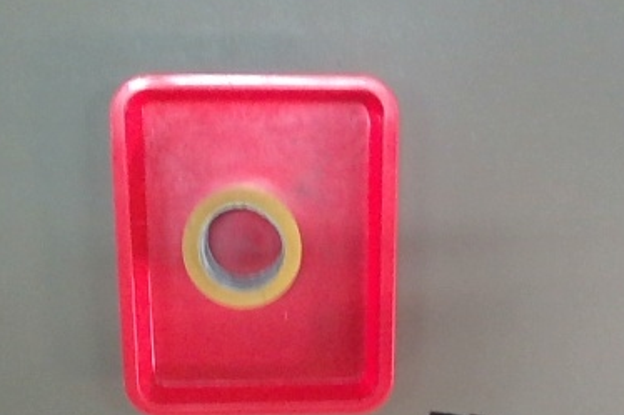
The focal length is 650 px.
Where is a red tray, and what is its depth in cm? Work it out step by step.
Pixel: (257, 179)
Opposite edges: (255, 77), (255, 414)
Apparent size = 414 - 77 = 337 px
Physical size ≈ 32.9 cm
Distance = focal length × physical size / apparent size = 650 × 32.9 / 337 = 63.5 cm
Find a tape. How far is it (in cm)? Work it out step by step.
Pixel: (231, 290)
Opposite edges: (241, 185), (241, 309)
Apparent size = 309 - 185 = 124 px
Physical size ≈ 11.5 cm
Distance = focal length × physical size / apparent size = 650 × 11.5 / 124 = 60.3 cm
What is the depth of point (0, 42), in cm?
60.1
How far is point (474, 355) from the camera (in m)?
0.676
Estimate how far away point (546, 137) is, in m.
0.641
